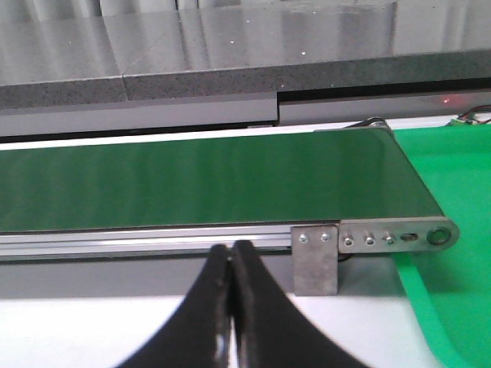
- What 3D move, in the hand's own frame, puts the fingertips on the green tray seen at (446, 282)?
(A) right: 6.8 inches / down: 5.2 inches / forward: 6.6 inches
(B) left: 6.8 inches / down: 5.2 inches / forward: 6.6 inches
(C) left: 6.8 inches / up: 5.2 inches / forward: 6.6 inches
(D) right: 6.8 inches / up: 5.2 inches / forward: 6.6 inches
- (A)
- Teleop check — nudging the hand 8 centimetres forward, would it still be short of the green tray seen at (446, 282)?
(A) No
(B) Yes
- (B)
